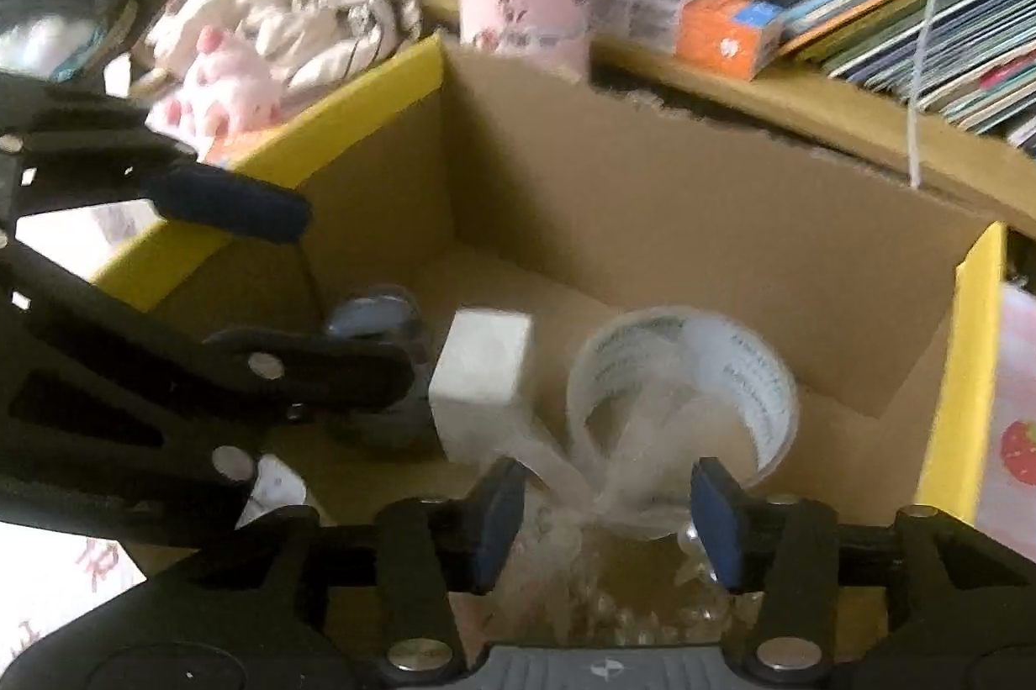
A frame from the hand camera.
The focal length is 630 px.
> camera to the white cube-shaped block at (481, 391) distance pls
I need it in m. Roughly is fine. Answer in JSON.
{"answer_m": 0.21}
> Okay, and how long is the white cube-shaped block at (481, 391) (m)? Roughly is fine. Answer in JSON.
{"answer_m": 0.06}
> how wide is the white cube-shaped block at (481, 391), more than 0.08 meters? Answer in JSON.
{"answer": false}
